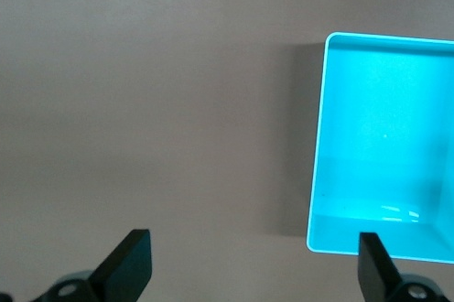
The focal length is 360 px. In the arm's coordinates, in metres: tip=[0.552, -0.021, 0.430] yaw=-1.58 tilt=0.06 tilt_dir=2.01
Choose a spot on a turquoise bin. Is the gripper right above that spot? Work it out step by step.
Turquoise bin: pixel (408, 103)
Spot straight below the gripper: (285, 111)
Offset right in the image ≈ 0.194 m
Offset up in the image ≈ 0.011 m
Image right, in the arm's axes = (cos(yaw), sin(yaw)) = (cos(-1.58), sin(-1.58)) = (-0.009, -1.000)
Image up, in the arm's axes = (-sin(yaw), cos(yaw)) = (1.000, -0.009)
Move = offset right · image right + offset up · image up = 0.194 · (-0.009, -1.000) + 0.011 · (1.000, -0.009) = (0.009, -0.194) m
Target = tip + move = (0.552, -0.021) + (0.009, -0.194) = (0.561, -0.215) m
Length of the move = √(0.009² + (-0.194)²) = 0.194 m
Lined up (within 0.02 m)? 0.194 ≥ 0.02, so no
